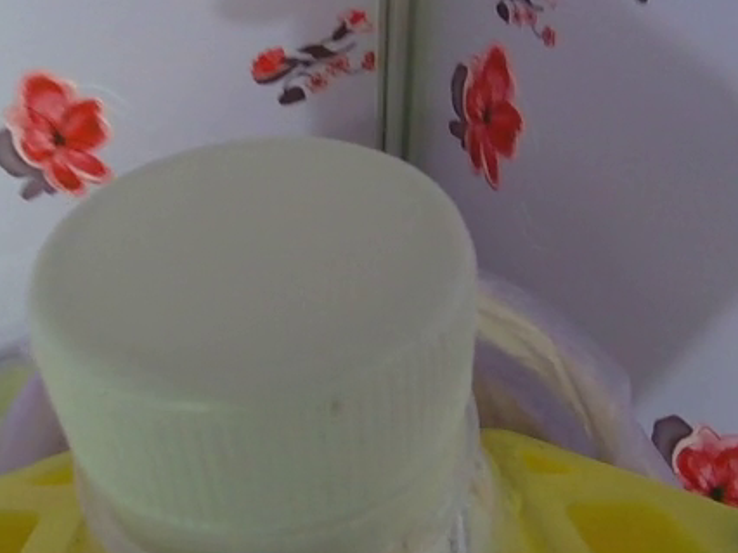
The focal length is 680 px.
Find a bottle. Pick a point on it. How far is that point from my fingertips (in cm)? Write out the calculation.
Where the fingertips would meet: at (301, 470), depth ≈ 9.3 cm
Bottle: at (255, 307), depth ≈ 6.1 cm
Ahead = object depth − fingertip depth = 6.1 − 9.3 = -3.2 cm
Right of the fingertips ≈ -0.5 cm
Down from the fingertips ≈ -2.7 cm
Total distance = √(ahead² + right² + down²) = √((-3.2)² + (-0.5)² + (-2.7)²) = 4.2 cm
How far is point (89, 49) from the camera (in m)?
0.474
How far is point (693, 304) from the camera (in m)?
0.354
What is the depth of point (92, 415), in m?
0.059
